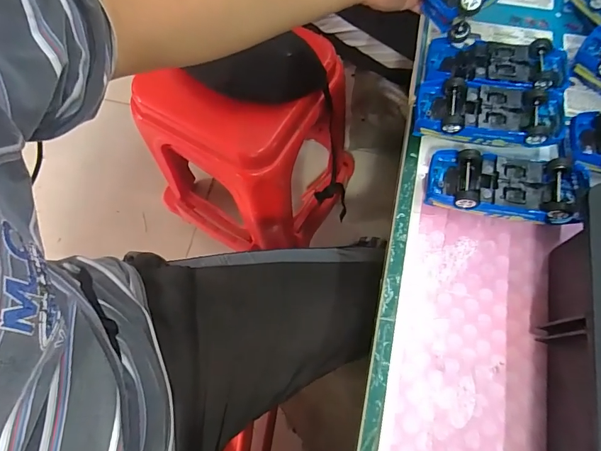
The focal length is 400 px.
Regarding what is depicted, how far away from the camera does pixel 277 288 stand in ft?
1.549

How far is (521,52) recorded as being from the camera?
0.401m

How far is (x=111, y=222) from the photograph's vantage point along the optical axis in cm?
116.5

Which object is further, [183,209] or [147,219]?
[147,219]

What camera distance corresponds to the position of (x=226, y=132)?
2.124 ft

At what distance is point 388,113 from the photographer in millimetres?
1199

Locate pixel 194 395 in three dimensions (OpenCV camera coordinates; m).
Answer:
(-0.113, 0.180, 0.422)

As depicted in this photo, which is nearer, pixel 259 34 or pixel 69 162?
pixel 259 34

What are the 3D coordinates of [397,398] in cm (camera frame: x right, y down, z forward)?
(7.9, 14.0, 32.2)

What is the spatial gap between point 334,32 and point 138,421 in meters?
0.785

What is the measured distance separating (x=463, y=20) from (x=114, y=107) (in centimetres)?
102.5

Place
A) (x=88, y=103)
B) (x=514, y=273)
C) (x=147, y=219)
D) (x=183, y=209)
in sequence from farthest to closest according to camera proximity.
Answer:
(x=147, y=219) → (x=183, y=209) → (x=514, y=273) → (x=88, y=103)

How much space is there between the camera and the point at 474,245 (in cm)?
36.9

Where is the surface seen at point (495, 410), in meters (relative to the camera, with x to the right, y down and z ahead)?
(0.156, 0.148, 0.319)

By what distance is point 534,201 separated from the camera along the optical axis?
13.47 inches

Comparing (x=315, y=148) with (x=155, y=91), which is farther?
(x=315, y=148)

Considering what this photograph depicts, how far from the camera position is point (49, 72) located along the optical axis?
25.8cm

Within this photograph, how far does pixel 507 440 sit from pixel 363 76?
1082 millimetres

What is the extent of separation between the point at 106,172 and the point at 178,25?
91.4 cm

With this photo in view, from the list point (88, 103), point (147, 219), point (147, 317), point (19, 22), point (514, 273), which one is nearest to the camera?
point (19, 22)

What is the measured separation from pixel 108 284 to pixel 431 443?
0.357 m

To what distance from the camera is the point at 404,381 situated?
1.071 feet

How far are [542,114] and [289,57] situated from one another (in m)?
0.386
